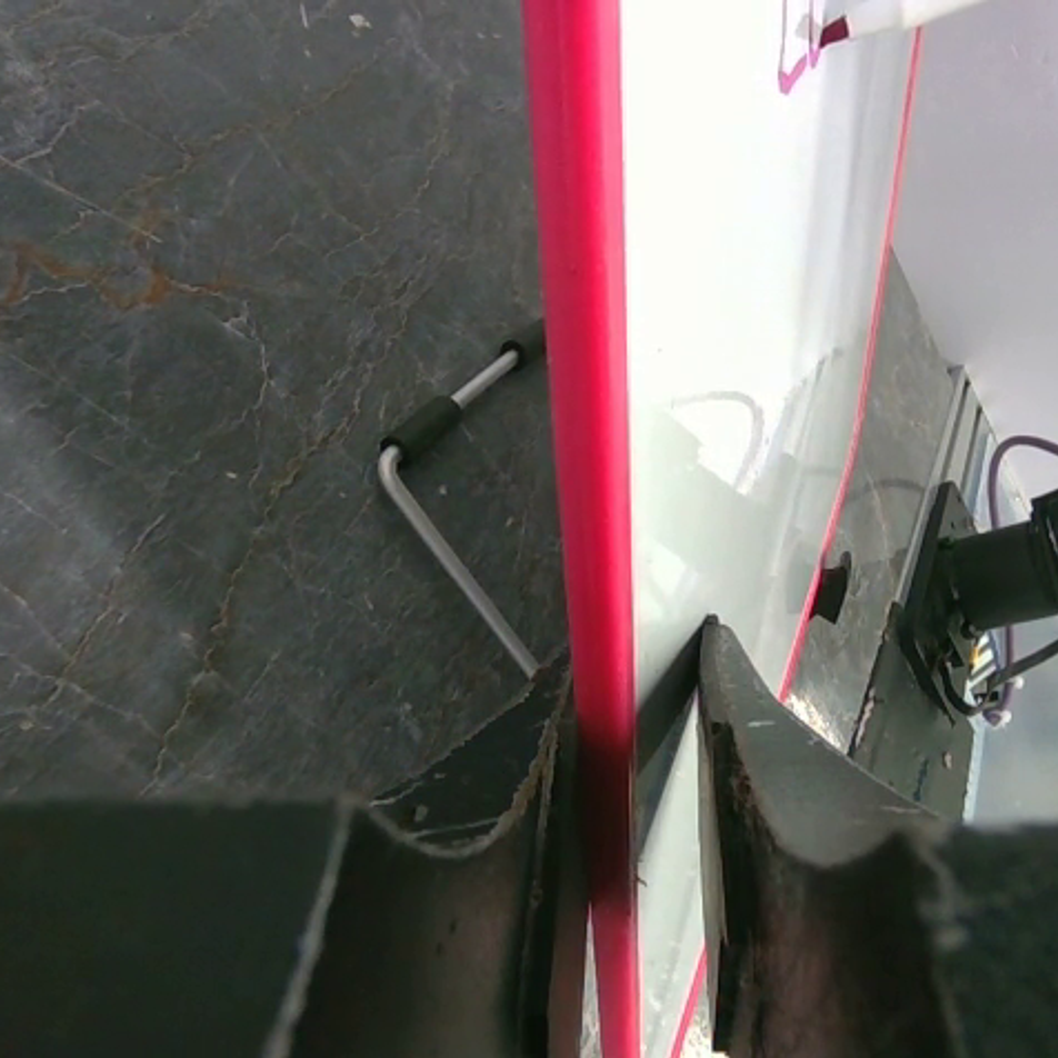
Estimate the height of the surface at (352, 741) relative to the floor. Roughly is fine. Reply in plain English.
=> Its height is 0 inches.
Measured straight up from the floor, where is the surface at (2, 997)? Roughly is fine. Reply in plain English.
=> It's 6 inches up.
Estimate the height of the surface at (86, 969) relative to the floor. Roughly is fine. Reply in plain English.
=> Its height is 6 inches.
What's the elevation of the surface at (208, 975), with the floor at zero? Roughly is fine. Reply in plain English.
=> Its height is 6 inches.
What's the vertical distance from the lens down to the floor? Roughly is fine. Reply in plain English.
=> The camera is at 7 inches.
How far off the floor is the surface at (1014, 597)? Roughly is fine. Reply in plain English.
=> Its height is 2 inches.
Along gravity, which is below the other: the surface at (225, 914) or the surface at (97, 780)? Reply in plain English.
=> It's the surface at (97, 780).
